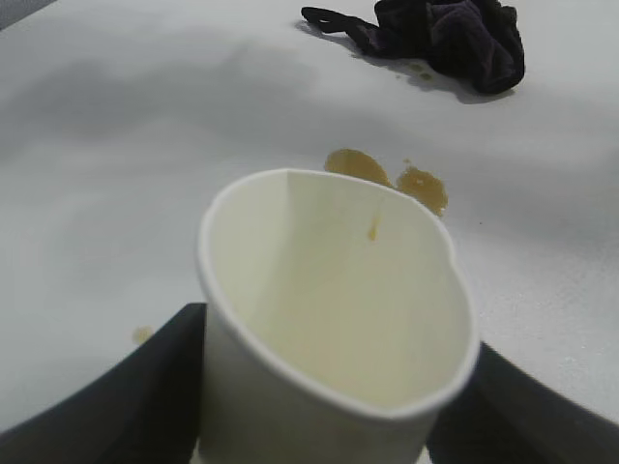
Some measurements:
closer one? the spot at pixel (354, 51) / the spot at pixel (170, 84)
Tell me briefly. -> Should be the spot at pixel (170, 84).
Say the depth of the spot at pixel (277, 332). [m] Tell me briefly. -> The spot at pixel (277, 332) sits about 0.14m away.
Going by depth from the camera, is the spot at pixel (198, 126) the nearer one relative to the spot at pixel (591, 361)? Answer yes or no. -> no
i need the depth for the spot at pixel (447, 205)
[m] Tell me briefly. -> Approximately 0.24m.
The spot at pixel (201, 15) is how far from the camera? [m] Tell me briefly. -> Its depth is about 0.36m.
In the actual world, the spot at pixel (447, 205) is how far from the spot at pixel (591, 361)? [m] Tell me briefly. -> ~0.09m
